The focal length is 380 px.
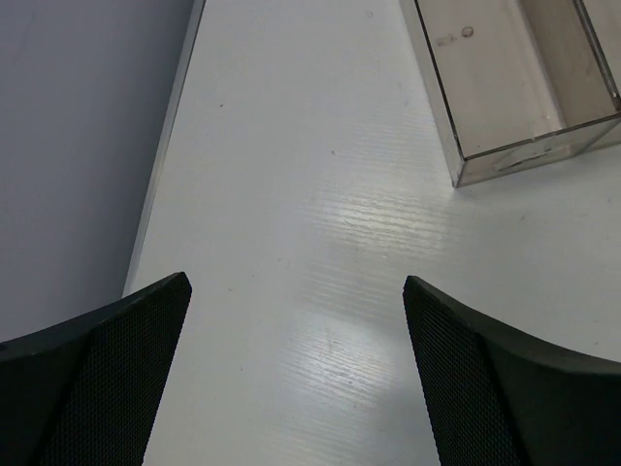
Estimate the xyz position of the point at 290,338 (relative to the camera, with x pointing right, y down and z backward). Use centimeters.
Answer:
(-1.4, 7.7, -28.6)

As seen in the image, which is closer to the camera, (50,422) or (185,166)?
(50,422)

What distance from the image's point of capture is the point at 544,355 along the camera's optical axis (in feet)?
0.238

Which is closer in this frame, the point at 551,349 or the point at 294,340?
the point at 551,349

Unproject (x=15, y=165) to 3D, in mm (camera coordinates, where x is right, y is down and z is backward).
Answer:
(-204, -48, -260)

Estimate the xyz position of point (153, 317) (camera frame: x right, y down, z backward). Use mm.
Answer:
(-49, 26, -119)

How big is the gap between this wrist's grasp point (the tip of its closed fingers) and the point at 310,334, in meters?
0.144

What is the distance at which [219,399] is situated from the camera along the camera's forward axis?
29.5 centimetres

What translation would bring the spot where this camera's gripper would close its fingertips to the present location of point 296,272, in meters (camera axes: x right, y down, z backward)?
(-0.004, 0.010, -0.141)

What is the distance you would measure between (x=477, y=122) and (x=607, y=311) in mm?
145

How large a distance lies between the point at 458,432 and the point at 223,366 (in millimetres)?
236

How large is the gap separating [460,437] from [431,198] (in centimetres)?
19.8

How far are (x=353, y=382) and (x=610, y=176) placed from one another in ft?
0.710

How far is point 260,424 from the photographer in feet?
0.931

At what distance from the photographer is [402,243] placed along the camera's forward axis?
271 millimetres

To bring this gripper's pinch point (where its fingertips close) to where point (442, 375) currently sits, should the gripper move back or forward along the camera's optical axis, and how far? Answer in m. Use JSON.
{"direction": "back", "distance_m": 0.044}

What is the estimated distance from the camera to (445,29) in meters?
0.279

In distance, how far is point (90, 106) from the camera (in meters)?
0.306

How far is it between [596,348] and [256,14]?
358 millimetres

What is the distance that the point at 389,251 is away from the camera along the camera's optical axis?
0.273 metres

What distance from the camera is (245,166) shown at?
31.4cm

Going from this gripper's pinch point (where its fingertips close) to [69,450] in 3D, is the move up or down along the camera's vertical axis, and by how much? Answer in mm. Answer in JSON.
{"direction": "down", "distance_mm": 28}

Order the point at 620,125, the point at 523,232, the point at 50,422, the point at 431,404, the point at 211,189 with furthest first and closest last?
the point at 211,189, the point at 523,232, the point at 620,125, the point at 431,404, the point at 50,422

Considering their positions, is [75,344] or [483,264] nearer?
[75,344]

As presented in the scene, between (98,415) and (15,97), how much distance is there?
10.24 inches

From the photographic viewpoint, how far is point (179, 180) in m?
0.331

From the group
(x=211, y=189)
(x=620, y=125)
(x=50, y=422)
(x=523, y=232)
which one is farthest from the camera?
(x=211, y=189)
